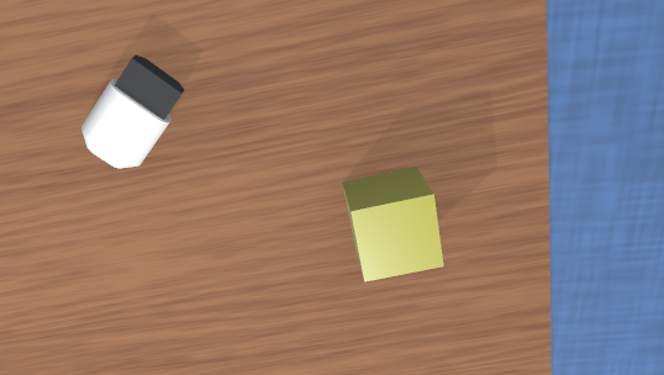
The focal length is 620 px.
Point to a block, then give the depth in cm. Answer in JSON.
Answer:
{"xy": [394, 223], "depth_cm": 25.4}

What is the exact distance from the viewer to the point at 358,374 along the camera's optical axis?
320mm

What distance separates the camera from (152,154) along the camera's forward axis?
26.8 cm

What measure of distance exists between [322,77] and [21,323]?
19.2 centimetres

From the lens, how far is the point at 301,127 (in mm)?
270

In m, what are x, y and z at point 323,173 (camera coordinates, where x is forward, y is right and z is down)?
(0.279, -0.004, -0.006)

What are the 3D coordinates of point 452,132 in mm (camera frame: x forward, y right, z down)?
(277, 51, -23)

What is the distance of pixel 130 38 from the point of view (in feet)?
0.819

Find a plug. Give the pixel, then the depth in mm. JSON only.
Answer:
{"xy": [131, 114], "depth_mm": 245}

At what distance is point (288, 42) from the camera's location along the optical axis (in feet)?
0.842

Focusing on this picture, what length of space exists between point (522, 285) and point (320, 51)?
0.491 feet

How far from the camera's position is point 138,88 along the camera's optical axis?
24.3cm

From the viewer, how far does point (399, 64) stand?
0.264 metres

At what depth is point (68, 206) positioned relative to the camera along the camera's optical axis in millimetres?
273
